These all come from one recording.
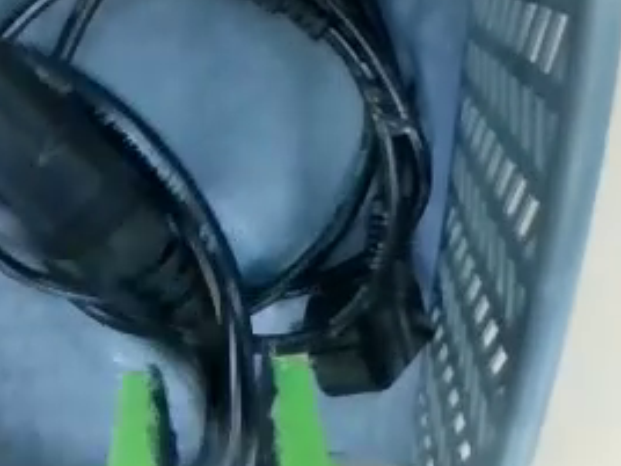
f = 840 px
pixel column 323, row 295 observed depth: 28.5cm
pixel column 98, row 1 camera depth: 26.2cm
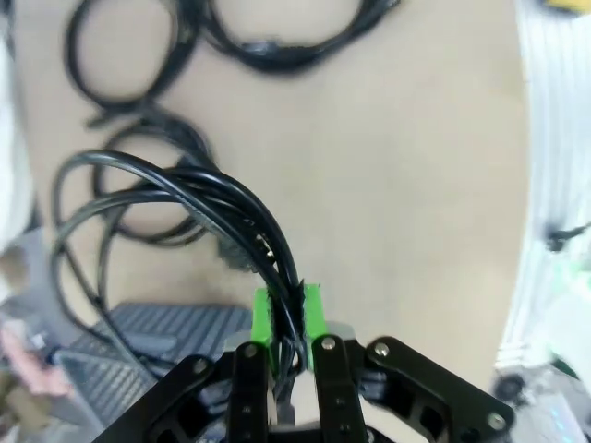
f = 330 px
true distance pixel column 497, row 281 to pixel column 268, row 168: 27.9cm
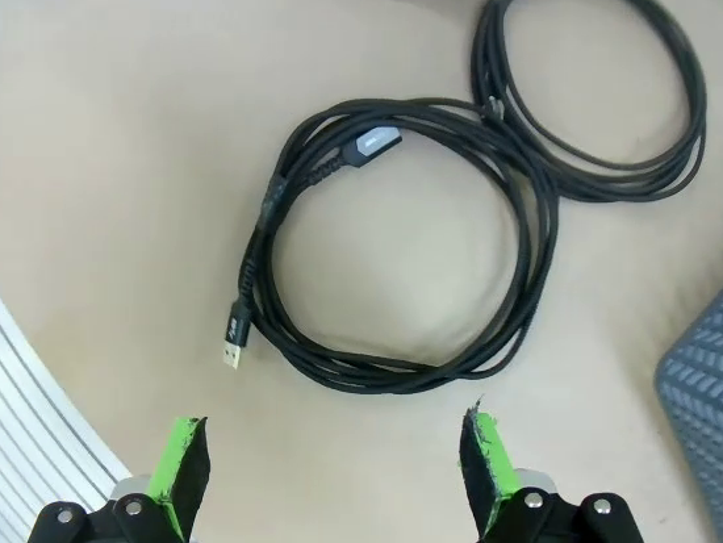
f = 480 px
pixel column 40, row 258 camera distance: 26.2cm
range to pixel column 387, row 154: 26.1cm
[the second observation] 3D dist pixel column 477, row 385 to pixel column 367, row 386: 40.9cm
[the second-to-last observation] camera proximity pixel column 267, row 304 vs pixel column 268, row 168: pixel column 267, row 304
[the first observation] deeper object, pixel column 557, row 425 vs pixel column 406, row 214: pixel column 557, row 425
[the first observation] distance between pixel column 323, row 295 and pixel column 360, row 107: 6.4cm
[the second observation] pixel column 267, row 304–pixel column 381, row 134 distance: 21.4cm
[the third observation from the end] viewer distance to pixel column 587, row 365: 30.5cm
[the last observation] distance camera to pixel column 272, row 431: 27.0cm
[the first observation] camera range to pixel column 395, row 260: 27.6cm
